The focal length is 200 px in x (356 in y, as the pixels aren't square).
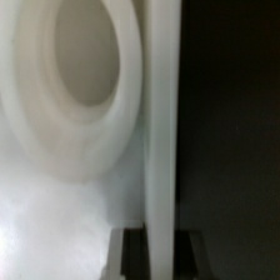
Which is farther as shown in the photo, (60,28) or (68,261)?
(68,261)

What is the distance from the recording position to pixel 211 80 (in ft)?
0.275

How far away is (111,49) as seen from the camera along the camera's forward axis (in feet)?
0.247

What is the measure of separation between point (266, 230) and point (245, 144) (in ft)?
0.111

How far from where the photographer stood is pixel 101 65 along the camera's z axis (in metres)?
0.076

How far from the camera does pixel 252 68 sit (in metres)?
0.084

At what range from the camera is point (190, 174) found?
0.087 m

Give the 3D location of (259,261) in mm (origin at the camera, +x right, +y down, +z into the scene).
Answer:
(64, 38, 108)

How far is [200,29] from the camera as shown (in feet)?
0.254

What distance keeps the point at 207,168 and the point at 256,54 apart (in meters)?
0.034

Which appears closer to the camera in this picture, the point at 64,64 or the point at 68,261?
the point at 64,64

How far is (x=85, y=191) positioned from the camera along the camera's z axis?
3.45 inches

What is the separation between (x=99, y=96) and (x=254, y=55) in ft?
0.214

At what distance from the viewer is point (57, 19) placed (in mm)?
71

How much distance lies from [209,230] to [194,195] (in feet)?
0.048

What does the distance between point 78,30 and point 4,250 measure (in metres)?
0.066

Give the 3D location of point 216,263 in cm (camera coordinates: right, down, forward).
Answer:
(3.9, 3.7, 10.5)

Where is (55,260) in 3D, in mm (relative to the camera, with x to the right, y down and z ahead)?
(-41, 32, 93)

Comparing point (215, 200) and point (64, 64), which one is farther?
point (215, 200)

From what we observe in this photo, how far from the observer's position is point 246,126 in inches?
3.54

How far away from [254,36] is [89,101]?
6.9 centimetres
